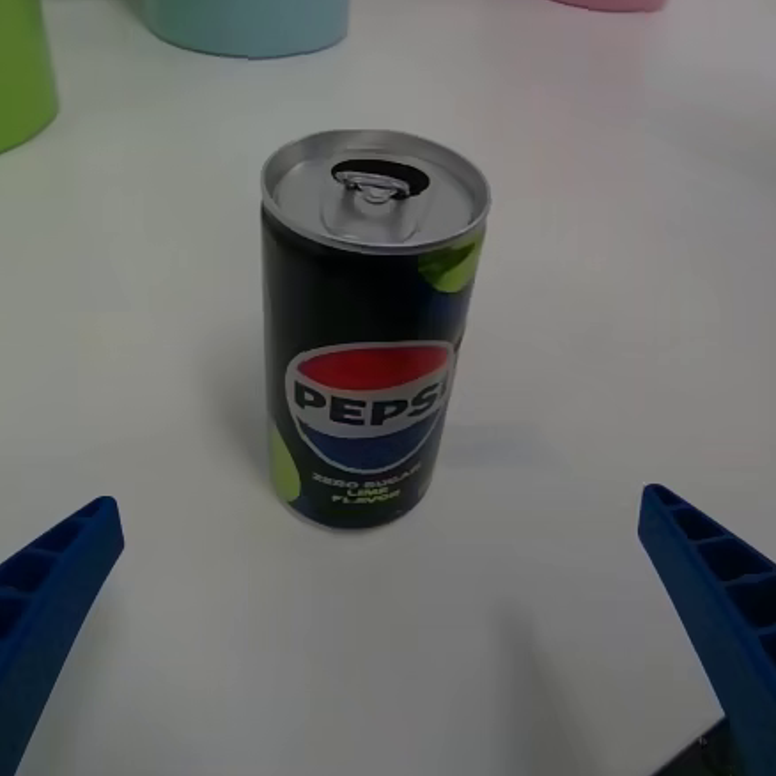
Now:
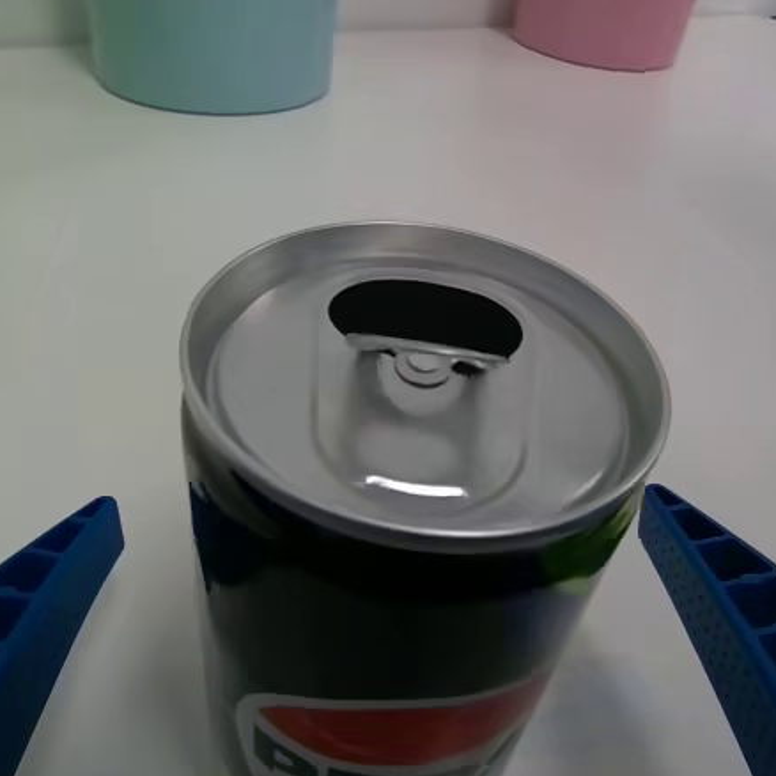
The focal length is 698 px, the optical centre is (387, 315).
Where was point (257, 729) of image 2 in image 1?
[296, 382]
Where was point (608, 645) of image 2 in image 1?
[520, 417]
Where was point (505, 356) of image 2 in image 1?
[420, 194]
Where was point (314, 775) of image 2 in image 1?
[324, 403]
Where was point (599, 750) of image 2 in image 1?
[505, 467]
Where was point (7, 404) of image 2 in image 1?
[116, 271]
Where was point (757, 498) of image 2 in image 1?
[645, 340]
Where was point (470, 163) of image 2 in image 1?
[464, 98]
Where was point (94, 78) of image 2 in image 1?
[146, 26]
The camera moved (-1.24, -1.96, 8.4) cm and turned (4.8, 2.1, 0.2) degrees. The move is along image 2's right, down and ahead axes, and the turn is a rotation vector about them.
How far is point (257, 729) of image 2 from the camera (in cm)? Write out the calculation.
Match in image 1: (296, 382)
Lens distortion: small
With the camera's turn undone = (296, 382) rotated by (-4.8, -2.1, -0.2) degrees = (269, 443)
Parallax in y = 443 − 729 = -286 px
Pixels from centre = 443 − 315 = 128 px
Depth = (focal length × move down − pixels from centre × move ahead) ÷ parallax = (698 × (-1.96) − 128 × 8.4) ÷ (-286) = (-1368.08 − 1075.2) ÷ (-286) = -2443.28 ÷ (-286) = 8.5 cm
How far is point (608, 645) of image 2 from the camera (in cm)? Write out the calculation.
Match in image 1: (520, 417)
Lens distortion: small
With the camera's turn undone = (520, 417) rotated by (-4.8, -2.1, -0.2) degrees = (496, 476)
Parallax in y = 476 − 645 = -169 px
Pixels from centre = 476 − 315 = 161 px
Depth = (focal length × move down − pixels from centre × move ahead) ÷ parallax = (698 × (-1.96) − 161 × 8.4) ÷ (-169) = (-1368.08 − 1352.4) ÷ (-169) = -2720.48 ÷ (-169) = 16.1 cm
